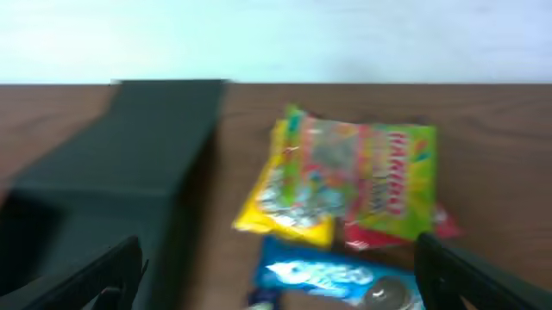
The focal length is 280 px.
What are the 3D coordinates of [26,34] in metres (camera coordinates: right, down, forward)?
(-0.402, -0.194, 0.451)

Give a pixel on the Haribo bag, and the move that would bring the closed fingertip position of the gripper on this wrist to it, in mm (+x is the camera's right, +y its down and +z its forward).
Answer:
(354, 172), offset (94, -13, 231)

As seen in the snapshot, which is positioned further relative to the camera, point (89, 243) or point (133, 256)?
point (89, 243)

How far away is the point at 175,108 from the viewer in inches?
17.81

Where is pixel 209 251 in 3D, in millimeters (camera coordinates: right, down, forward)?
(-77, 117, 334)

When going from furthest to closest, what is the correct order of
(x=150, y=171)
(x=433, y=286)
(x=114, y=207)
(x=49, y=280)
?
1. (x=114, y=207)
2. (x=150, y=171)
3. (x=433, y=286)
4. (x=49, y=280)

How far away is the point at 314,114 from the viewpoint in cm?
42.9

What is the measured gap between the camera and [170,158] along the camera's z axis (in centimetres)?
33.6

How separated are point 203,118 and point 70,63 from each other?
28.3cm

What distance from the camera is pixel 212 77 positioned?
1.601 ft

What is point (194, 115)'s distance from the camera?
0.437 m

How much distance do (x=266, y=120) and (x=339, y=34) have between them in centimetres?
16.3

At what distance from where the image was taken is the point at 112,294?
0.082 m

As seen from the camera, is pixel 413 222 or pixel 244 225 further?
pixel 244 225

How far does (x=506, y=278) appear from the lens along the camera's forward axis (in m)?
0.062

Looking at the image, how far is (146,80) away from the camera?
496mm

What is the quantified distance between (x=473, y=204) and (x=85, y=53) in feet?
2.046

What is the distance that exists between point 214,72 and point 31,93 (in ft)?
1.119
